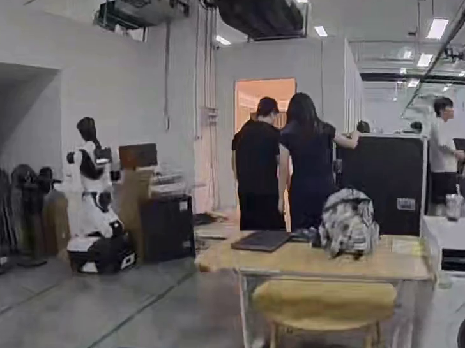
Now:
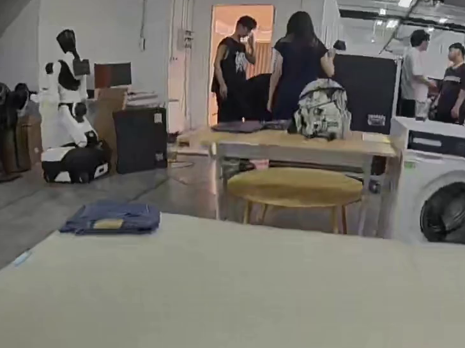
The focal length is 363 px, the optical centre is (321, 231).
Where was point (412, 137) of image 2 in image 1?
[446, 256]
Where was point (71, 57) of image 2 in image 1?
[92, 146]
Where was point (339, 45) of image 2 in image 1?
[362, 127]
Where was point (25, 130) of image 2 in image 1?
[52, 215]
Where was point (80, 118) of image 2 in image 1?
[105, 207]
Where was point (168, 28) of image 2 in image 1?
[191, 106]
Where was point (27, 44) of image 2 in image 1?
[51, 124]
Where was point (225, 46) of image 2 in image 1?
[246, 132]
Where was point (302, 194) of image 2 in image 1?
[331, 310]
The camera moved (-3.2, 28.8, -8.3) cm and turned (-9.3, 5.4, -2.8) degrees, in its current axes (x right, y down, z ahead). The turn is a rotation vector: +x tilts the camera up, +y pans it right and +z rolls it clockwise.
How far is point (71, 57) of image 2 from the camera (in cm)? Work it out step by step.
Same point in image 1: (92, 146)
Lens distortion: too large to triangulate
Estimated depth ≈ 272.9 cm
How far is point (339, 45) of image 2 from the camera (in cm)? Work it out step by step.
Same point in image 1: (362, 127)
Lens distortion: too large to triangulate
Estimated depth ≈ 307.6 cm
